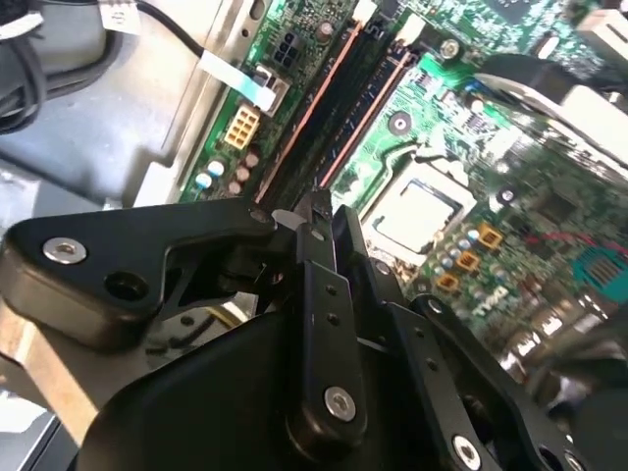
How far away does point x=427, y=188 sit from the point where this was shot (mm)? Around 209 millimetres.
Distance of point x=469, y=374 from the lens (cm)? Around 9.6 centimetres.
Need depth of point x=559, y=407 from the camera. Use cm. Around 19.5 centimetres.
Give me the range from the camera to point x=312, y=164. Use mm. Around 197 millimetres.
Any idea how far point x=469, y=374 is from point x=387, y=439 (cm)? Around 3.9 centimetres.
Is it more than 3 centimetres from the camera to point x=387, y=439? Yes.
